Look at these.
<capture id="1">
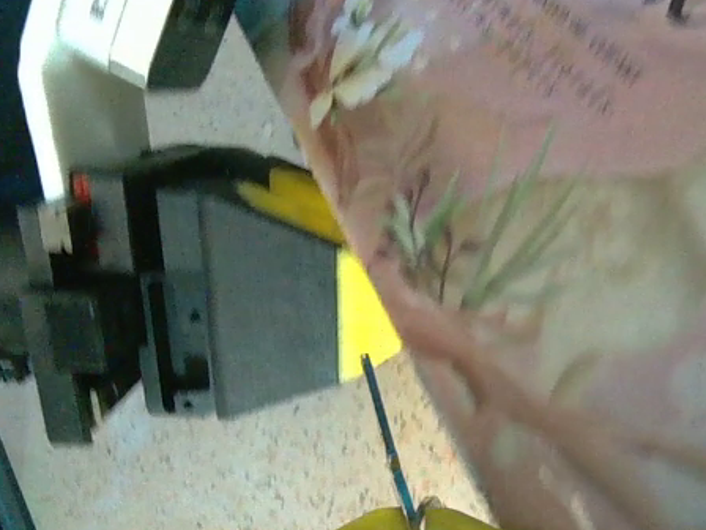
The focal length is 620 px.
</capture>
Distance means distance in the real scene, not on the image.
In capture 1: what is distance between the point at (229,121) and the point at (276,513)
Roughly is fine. The estimated distance from the point at (276,513) to the point at (229,121) is 24 cm.
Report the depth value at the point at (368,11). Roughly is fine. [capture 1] From the lens, the point at (368,11) is about 16 cm away.
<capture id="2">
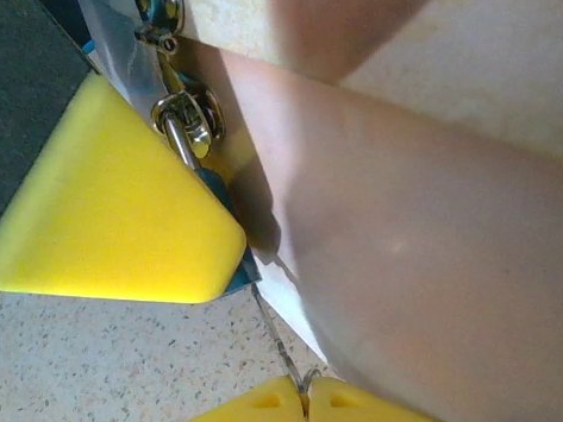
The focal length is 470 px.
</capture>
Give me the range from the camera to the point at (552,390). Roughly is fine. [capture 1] The distance from the camera to the point at (552,390) is 9 cm.
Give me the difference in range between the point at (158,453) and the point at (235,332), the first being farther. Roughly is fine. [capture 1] Along the optical axis, the point at (158,453) lies beyond the point at (235,332) by 18 cm.
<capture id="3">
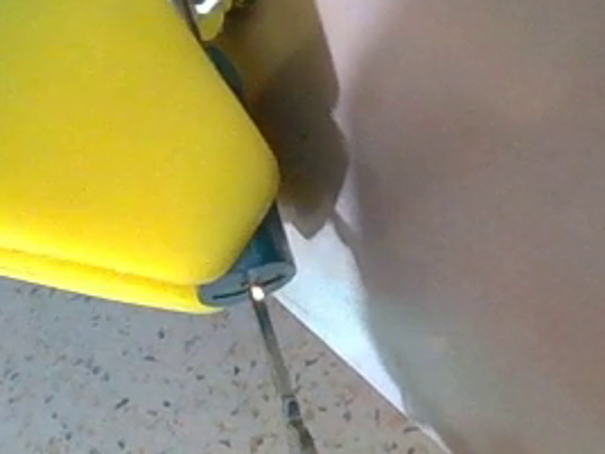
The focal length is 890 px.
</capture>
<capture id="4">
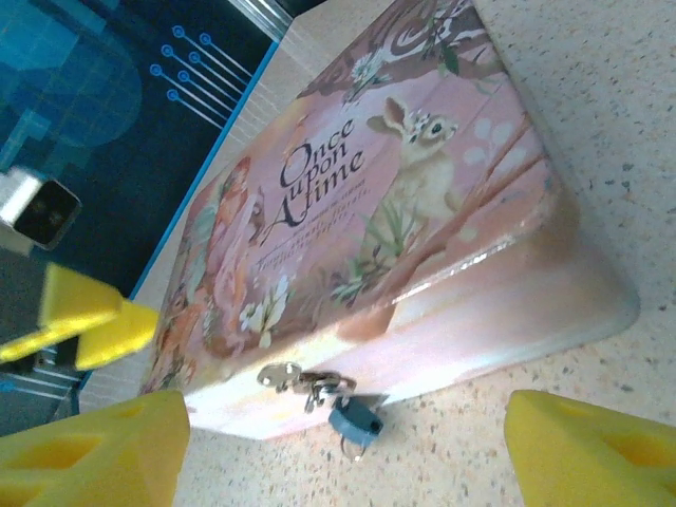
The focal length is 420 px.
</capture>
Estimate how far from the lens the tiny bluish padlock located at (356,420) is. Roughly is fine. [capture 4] The range from the camera to the tiny bluish padlock located at (356,420) is 19 cm.
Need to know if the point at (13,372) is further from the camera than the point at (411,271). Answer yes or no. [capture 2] Yes.
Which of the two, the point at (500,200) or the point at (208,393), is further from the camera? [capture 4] Seen from the camera, of the point at (500,200) and the point at (208,393) the further one is the point at (208,393).
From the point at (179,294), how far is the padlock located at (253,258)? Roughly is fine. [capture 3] The straight-line distance between the point at (179,294) and the padlock located at (253,258) is 1 cm.
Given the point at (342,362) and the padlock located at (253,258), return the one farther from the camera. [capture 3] From the camera's viewpoint, the farther of the point at (342,362) and the padlock located at (253,258) is the point at (342,362).
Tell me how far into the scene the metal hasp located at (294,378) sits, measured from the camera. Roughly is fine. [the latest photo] Measured from the camera, the metal hasp located at (294,378) is 17 cm away.
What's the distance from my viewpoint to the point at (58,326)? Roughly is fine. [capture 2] The camera is separated from the point at (58,326) by 29 cm.
